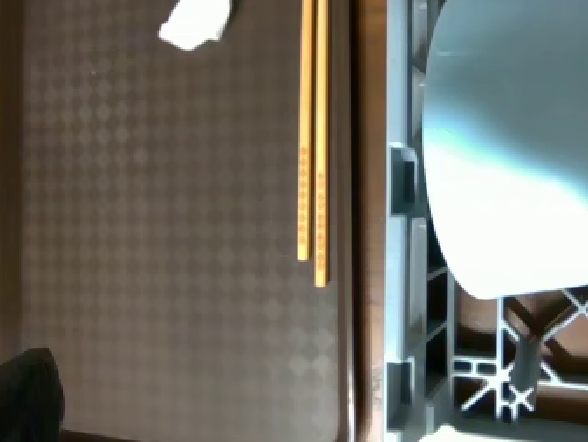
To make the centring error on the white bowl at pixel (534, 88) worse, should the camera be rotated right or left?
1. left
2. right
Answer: 1.
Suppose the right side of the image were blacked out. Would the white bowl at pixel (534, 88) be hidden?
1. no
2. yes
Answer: 2.
